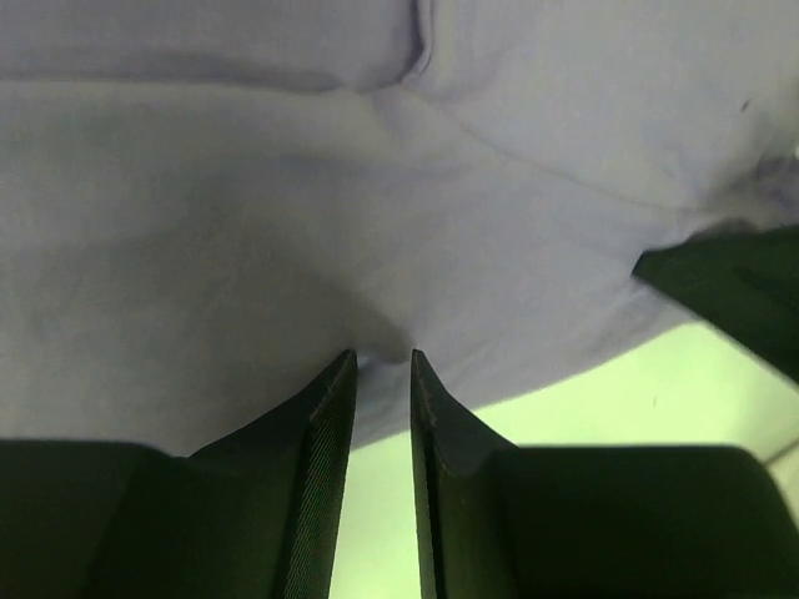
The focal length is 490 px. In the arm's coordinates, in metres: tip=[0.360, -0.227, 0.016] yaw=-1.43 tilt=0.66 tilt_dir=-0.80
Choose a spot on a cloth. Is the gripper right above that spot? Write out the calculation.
Cloth: pixel (251, 190)
Going straight down, the gripper lands at: (375, 354)
Gap right in the picture ≈ -0.031 m
Gap up in the picture ≈ 0.057 m
Picture right, in the arm's axes = (cos(yaw), sin(yaw)) = (cos(-1.43), sin(-1.43)) = (0.140, -0.990)
Picture up, in the arm's axes = (-sin(yaw), cos(yaw)) = (0.990, 0.140)
Move = gap right * picture right + gap up * picture up = -0.031 * (0.140, -0.990) + 0.057 * (0.990, 0.140) = (0.052, 0.039) m
Goal = tip + move = (0.360, -0.227) + (0.052, 0.039) = (0.412, -0.188) m
Distance to move = sqrt(0.052^2 + 0.039^2) = 0.065 m
Lined up (within 0.02 m)? 0.065 >= 0.02, so no
